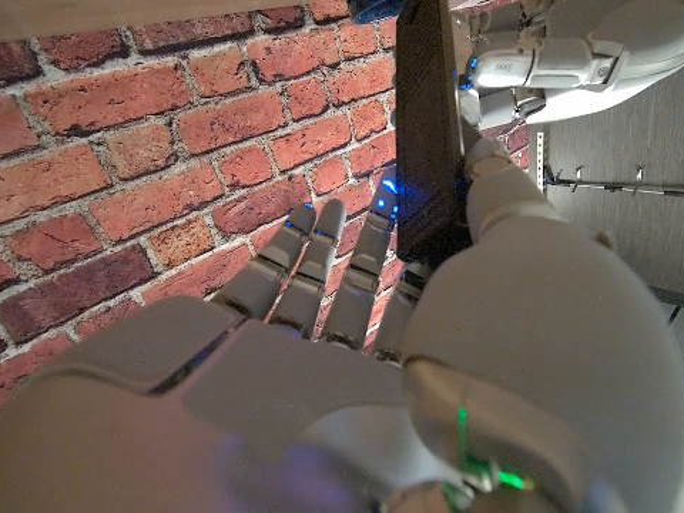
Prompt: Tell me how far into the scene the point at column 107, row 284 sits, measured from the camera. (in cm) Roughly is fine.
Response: About 52 centimeters.

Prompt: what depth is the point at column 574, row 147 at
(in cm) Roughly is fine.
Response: About 168 centimeters.

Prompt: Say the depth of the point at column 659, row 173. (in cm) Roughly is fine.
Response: About 143 centimeters.

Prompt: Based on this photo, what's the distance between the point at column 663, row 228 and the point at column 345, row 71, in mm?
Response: About 1858 millimeters.

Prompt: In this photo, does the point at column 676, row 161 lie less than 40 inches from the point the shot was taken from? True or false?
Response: False.

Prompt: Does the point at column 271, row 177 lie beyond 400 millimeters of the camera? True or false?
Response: True.

